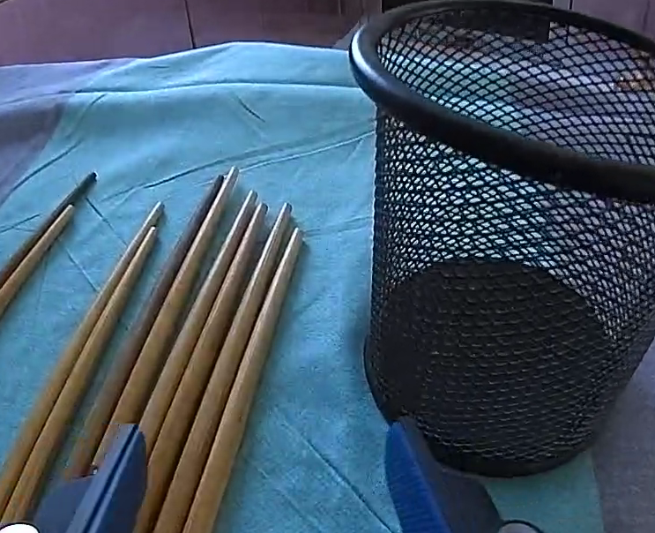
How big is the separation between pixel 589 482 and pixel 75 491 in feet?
0.423

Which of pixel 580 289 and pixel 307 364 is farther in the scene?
pixel 307 364

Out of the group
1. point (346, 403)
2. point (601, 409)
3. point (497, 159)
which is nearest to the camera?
point (497, 159)

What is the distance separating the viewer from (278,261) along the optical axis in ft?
0.635

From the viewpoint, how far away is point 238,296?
0.181m

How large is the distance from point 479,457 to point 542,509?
0.023 m

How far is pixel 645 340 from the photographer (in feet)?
0.348

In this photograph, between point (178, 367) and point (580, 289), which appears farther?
point (178, 367)

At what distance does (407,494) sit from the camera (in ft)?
0.323

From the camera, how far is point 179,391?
150 mm

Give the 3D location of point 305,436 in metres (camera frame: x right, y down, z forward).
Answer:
(-0.006, 0.046, 0.143)

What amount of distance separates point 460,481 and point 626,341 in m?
0.047

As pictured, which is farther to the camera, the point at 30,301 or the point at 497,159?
the point at 30,301

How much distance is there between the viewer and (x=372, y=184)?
0.225 metres

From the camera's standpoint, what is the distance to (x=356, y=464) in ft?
0.448

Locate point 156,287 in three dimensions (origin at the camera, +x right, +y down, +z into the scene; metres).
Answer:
(-0.059, 0.007, 0.182)

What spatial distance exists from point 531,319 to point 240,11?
54.76 inches

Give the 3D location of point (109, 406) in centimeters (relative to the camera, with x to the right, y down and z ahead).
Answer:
(-6.4, 4.1, 14.7)

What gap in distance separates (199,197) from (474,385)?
0.485ft

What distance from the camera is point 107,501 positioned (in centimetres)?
8.1

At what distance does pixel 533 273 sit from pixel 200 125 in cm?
21.0

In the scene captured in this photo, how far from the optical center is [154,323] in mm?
169

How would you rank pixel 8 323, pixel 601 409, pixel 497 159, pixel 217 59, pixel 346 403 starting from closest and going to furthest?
pixel 497 159, pixel 601 409, pixel 346 403, pixel 8 323, pixel 217 59
